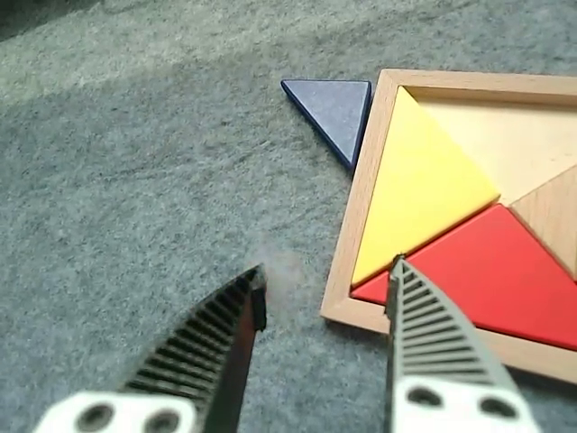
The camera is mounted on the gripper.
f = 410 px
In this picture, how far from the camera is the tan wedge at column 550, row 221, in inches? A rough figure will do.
Depth: 6 in.
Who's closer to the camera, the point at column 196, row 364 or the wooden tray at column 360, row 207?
The nearer one is the point at column 196, row 364.
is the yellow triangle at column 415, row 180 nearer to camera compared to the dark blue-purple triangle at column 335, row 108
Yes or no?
Yes
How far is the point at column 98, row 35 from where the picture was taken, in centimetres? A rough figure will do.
29 cm.
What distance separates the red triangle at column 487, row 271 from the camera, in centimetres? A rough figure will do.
Estimated at 15 cm.
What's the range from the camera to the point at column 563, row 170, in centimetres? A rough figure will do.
Its depth is about 16 cm.
